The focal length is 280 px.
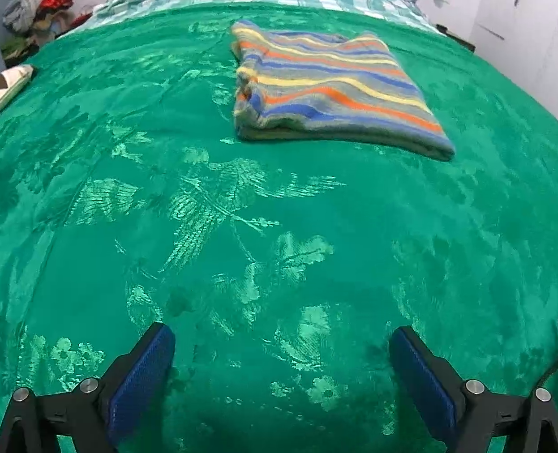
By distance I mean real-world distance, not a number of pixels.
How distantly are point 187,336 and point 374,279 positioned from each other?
0.298 feet

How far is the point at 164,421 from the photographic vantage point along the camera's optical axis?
0.266 feet

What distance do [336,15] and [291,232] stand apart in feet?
2.503

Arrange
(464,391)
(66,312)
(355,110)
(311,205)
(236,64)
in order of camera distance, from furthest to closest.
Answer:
(236,64) → (355,110) → (311,205) → (66,312) → (464,391)

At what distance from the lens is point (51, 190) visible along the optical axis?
0.147 meters

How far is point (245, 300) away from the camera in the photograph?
4.62 inches

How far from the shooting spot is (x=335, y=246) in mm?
138

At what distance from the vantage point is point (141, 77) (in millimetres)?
258

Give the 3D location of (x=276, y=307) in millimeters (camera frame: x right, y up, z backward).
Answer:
(-1, -35, -117)

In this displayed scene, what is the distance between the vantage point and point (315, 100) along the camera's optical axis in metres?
0.193

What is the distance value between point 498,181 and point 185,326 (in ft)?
0.887

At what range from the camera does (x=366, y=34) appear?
1.025 ft

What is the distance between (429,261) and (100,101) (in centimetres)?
32.2

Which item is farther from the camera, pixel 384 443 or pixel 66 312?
pixel 66 312

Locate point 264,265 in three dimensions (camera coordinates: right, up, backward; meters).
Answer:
(-0.007, -0.018, -0.128)

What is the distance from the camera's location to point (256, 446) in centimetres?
7.9

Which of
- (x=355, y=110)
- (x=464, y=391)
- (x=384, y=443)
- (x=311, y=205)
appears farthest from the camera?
(x=355, y=110)

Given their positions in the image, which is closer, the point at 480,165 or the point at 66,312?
the point at 66,312

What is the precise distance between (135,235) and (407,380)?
0.144 m

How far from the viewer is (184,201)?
0.148 m

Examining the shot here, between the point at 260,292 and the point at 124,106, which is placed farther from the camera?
the point at 124,106

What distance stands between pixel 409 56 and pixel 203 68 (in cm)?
35.4

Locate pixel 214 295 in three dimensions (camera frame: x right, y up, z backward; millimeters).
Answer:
(-29, -30, -118)
